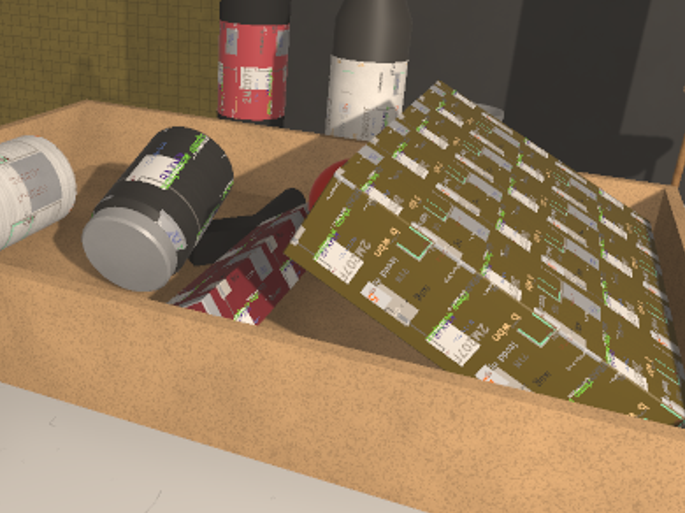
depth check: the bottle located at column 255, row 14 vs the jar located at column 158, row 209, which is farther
bottle
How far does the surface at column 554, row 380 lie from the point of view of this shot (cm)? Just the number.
38
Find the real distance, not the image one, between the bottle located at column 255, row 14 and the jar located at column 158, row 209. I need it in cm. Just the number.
45
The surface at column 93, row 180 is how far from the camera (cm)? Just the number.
78
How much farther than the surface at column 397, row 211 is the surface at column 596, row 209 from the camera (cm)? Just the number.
20
